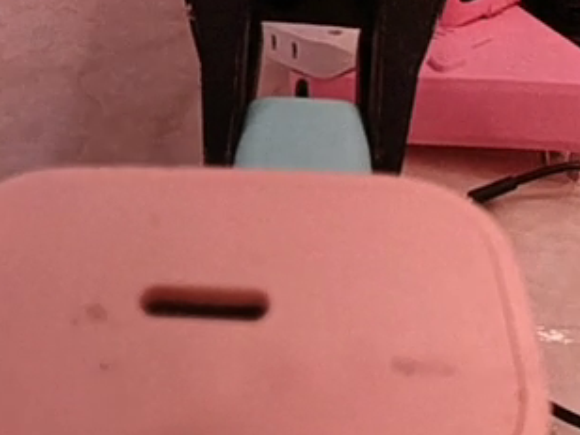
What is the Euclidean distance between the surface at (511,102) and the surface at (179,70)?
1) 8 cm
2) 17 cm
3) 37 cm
2
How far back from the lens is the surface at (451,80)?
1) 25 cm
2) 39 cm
1
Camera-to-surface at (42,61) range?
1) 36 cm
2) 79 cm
1
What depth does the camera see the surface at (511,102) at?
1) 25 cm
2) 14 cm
1
